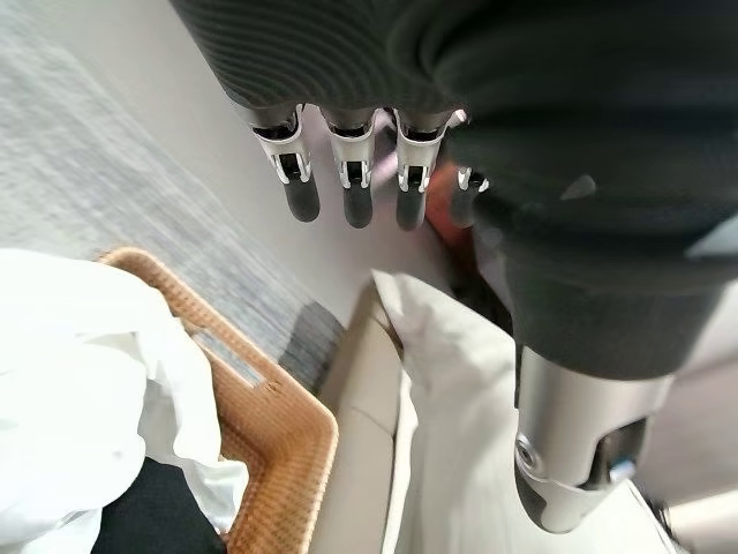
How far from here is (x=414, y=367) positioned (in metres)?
0.590

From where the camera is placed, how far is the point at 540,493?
115mm

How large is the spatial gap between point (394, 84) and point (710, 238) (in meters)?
0.055

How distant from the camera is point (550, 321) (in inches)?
2.80

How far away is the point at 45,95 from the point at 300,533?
2.436 feet

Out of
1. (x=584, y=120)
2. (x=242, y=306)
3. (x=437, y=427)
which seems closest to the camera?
(x=584, y=120)

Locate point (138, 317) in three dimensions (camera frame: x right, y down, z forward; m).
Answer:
(-0.182, 0.016, 0.274)

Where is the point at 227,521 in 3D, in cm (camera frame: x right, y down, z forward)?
(-12.3, 18.6, 29.5)

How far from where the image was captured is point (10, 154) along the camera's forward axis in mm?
477

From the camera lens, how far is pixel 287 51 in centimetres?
6.5

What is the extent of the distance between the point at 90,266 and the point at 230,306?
417 millimetres

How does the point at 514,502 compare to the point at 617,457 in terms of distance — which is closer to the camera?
the point at 617,457

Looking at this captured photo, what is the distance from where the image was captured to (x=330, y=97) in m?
0.075

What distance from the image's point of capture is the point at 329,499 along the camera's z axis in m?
0.364

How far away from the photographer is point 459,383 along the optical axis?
1.714 ft

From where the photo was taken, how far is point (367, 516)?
1.211 ft

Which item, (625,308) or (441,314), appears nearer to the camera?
(625,308)

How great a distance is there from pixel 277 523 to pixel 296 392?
0.384ft

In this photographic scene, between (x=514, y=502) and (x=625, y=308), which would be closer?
(x=625, y=308)

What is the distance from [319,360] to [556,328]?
768 millimetres

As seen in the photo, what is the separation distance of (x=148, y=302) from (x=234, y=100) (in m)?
0.250

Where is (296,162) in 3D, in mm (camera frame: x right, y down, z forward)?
(-32, -54, 143)

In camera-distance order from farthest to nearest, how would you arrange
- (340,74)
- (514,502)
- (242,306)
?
1. (242,306)
2. (514,502)
3. (340,74)
